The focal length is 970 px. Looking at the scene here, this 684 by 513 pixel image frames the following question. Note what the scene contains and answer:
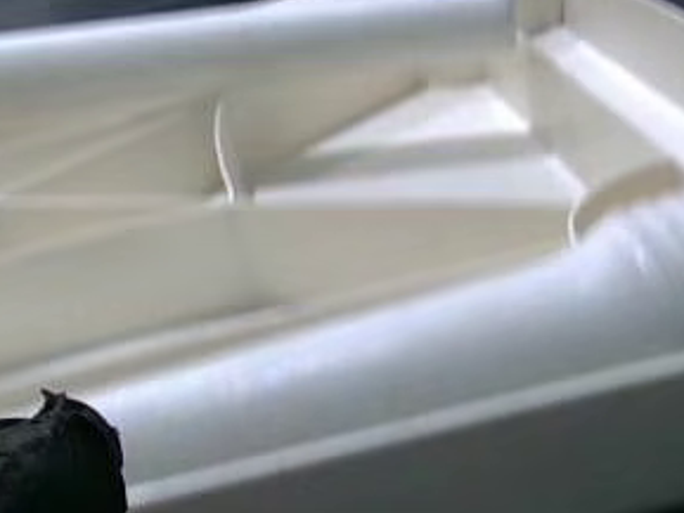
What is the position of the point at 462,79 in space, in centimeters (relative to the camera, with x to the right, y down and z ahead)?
(4.7, -6.9, 38.7)

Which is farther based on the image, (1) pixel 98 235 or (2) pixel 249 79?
(2) pixel 249 79

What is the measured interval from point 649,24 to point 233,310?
186 millimetres

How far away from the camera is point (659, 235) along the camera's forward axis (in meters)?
0.170

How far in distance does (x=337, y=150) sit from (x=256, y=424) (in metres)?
0.206

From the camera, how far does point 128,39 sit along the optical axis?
0.342m

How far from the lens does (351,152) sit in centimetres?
35.9

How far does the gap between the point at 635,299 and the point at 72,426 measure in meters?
0.106

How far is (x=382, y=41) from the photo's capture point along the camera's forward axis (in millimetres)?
323

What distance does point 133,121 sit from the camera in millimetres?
348

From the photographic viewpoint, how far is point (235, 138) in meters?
0.352

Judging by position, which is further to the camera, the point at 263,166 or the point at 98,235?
the point at 263,166

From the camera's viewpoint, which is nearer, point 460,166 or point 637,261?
point 637,261

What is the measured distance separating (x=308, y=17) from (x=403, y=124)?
60mm

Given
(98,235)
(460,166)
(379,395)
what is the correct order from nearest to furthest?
(379,395)
(98,235)
(460,166)

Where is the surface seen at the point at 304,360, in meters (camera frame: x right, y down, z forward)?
(-0.007, 0.019, 0.172)

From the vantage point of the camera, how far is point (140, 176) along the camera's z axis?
33.6 cm

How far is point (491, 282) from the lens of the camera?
17.7 cm

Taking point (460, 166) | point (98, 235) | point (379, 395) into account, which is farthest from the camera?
point (460, 166)

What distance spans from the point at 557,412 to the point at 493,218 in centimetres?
8.3

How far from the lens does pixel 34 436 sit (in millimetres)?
85

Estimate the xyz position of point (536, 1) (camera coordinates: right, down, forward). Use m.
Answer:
(0.083, -0.109, 0.423)

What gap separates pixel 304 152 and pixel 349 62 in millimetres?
49
